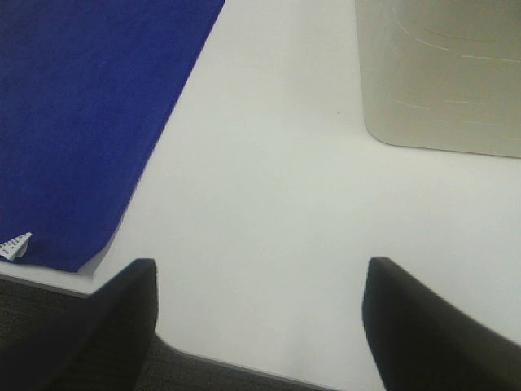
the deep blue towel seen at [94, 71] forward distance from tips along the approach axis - 37.6 cm.
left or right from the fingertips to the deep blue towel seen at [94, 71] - Left.
